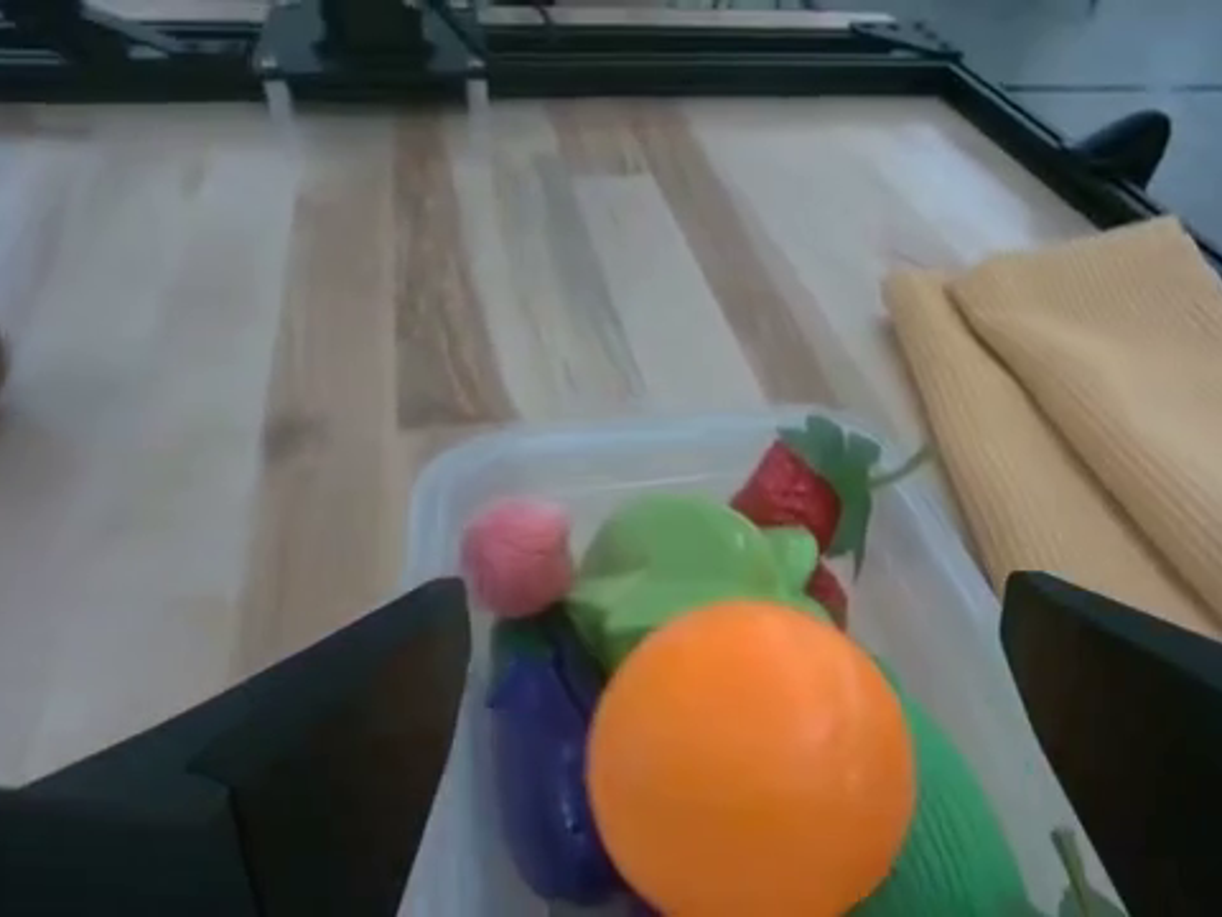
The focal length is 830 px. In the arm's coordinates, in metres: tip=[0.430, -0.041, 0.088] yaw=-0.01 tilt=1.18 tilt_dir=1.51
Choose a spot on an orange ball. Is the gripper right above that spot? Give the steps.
Orange ball: at (749, 739)
Going straight down, the gripper lands at: (709, 709)
Offset right in the image ≈ 0.006 m
Offset up in the image ≈ -0.005 m
Image right, in the arm's axes = (cos(yaw), sin(yaw)) = (cos(-0.01), sin(-0.01)) = (1.000, -0.010)
Image up, in the arm's axes = (-sin(yaw), cos(yaw)) = (0.010, 1.000)
Move = offset right × image right + offset up × image up = 0.006 × (1.000, -0.010) + (-0.005) × (0.010, 1.000) = (0.006, -0.005) m
Target = tip + move = (0.430, -0.041) + (0.006, -0.005) = (0.436, -0.046) m
Length of the move = √(0.006² + (-0.005)²) = 0.008 m
Lined up (within 0.02 m)? 0.008 < 0.02, so yes
